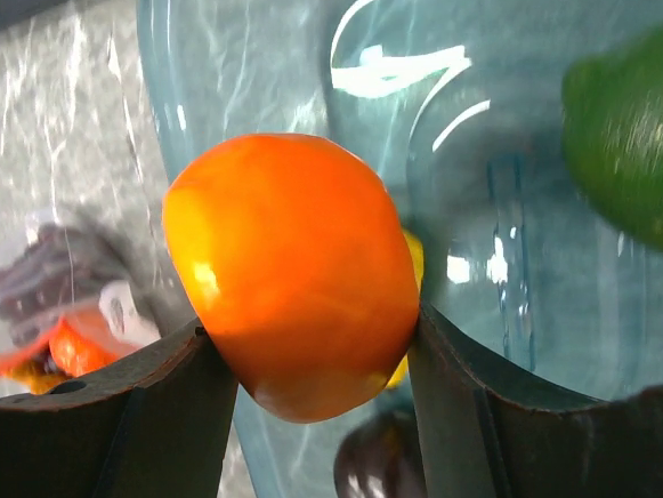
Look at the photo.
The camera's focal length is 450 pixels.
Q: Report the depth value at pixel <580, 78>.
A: Close to 6in.
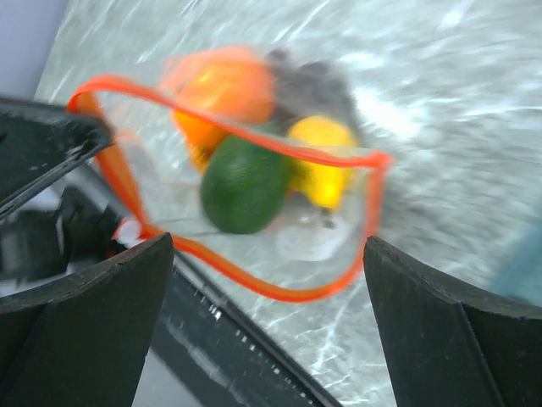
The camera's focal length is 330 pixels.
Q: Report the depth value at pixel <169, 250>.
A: Close to 6in.
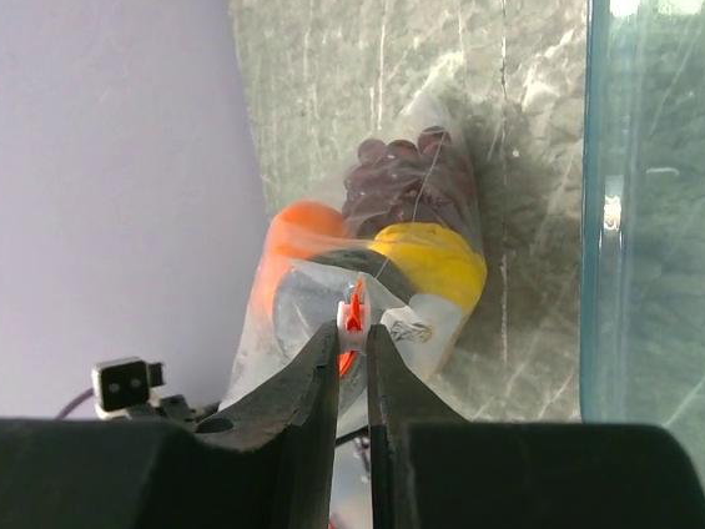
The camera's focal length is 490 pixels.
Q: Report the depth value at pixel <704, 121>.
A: Close to 7in.
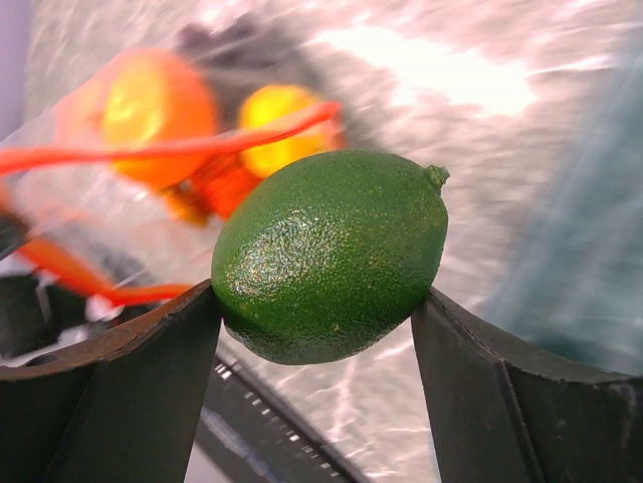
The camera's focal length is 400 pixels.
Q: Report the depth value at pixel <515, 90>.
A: Close to 9in.
